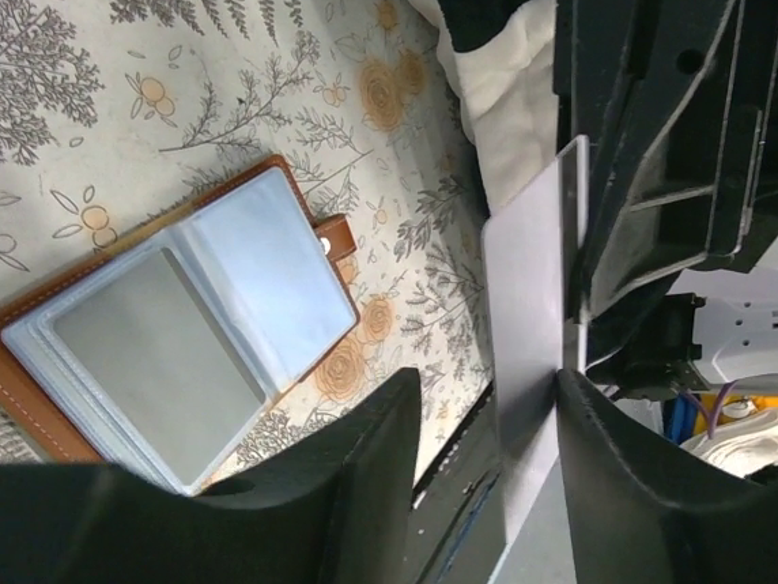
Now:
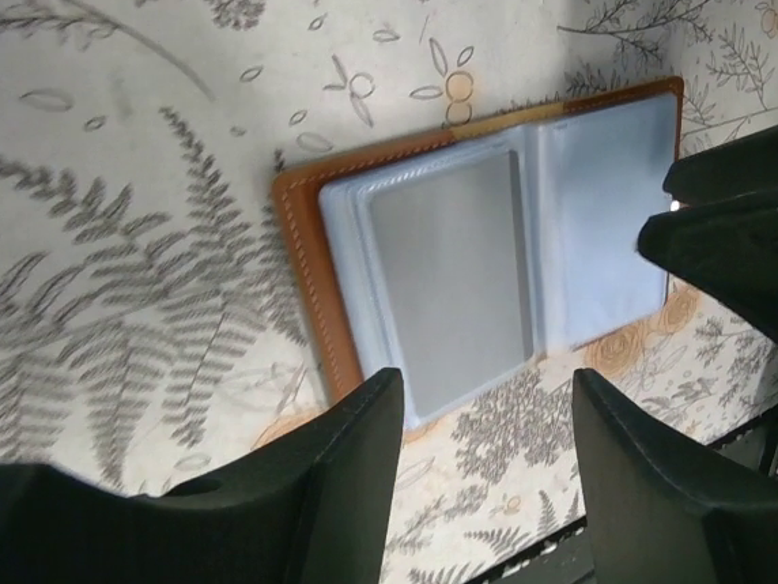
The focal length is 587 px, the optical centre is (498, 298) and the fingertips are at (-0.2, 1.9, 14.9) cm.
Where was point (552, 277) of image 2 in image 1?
[250, 330]
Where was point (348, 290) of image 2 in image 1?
[67, 404]
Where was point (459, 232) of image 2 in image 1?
[147, 323]
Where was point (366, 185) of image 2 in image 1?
[43, 315]
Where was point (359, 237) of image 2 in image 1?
[56, 357]
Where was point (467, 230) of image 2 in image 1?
[154, 319]
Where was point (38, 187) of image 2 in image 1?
out of view
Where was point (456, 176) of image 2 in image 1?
[123, 281]
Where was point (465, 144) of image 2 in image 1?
[121, 257]
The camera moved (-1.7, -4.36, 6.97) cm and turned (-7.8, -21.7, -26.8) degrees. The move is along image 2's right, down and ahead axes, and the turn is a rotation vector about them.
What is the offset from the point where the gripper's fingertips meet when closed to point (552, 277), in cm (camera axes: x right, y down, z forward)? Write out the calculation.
Match in image 1: (250, 330)
Lens distortion: small
With the camera's turn undone = (250, 330) rotated by (7.8, 21.7, 26.8) degrees = (506, 194)
Parallax in y = 194 − 277 = -83 px
Pixels from centre = 194 − 298 = -104 px
Depth = (focal length × move down − pixels from centre × move ahead) / parallax = (587 × (-4.36) − (-104) × 6.97) / (-83) = (-2559.32 − (-724.88)) / (-83) = -1834.44 / (-83) = 22.1 cm
Right of the camera = (x − centre x) × depth / focal length = (552 − 498) × 22.1 / 587 = 2.0 cm
Down from the camera = (y − centre y) × depth / focal length = (277 − 298) × 22.1 / 587 = -0.8 cm
From the fingertips = (right, down, depth) − fingertips = (2.0, -0.8, 22.1) − (-0.2, 1.9, 14.9) = (2.2, -2.7, 7.2) cm
Between the fingers? no
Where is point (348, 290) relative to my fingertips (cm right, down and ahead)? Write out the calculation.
Match in image 1: (67, 404)
Lens distortion: small
With the camera's turn undone = (67, 404) rotated by (7.8, 21.7, 26.8) degrees = (354, 189)
Parallax in y = 189 − 290 = -101 px
Pixels from centre = 189 − 298 = -109 px
Depth = (focal length × move down − pixels from centre × move ahead) / parallax = (587 × (-4.36) − (-109) × 6.97) / (-101) = (-2559.32 − (-759.73)) / (-101) = -1799.59 / (-101) = 17.8 cm
Right of the camera = (x − centre x) × depth / focal length = (348 − 498) × 17.8 / 587 = -4.5 cm
Down from the camera = (y − centre y) × depth / focal length = (290 − 298) × 17.8 / 587 = -0.2 cm
From the fingertips = (right, down, depth) − fingertips = (-4.5, -0.2, 17.8) − (-0.2, 1.9, 14.9) = (-4.3, -2.1, 2.9) cm
Between the fingers? no
